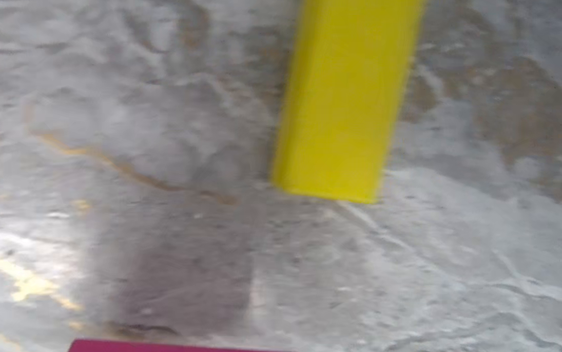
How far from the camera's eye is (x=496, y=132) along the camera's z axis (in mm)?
143

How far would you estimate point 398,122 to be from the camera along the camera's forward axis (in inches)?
5.15

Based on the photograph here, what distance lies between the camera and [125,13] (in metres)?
0.097

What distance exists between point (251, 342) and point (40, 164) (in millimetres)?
94

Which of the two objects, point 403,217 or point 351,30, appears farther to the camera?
point 403,217

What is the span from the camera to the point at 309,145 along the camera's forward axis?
0.105 meters

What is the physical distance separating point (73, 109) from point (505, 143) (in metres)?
0.145

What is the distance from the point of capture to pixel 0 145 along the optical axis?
89mm

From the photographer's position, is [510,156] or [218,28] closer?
[218,28]

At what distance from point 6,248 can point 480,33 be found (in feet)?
0.546

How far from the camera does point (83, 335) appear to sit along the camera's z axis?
0.105m

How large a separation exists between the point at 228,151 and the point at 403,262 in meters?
0.076

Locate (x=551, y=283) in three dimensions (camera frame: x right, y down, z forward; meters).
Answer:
(0.099, 0.040, 0.162)

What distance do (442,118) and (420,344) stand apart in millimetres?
80

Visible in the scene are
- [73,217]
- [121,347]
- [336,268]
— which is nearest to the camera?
[121,347]

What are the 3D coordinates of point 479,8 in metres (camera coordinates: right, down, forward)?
(0.058, -0.048, 0.134)

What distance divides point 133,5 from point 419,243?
12.2 cm

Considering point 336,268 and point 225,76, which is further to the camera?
point 336,268

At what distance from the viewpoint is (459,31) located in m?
0.133

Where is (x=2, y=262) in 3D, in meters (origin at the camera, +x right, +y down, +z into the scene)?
(-0.091, 0.026, 0.093)

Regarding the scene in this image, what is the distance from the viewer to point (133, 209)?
0.344 feet

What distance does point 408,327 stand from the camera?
14.5 centimetres

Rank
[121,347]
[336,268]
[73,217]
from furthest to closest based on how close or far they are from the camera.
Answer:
[336,268]
[73,217]
[121,347]
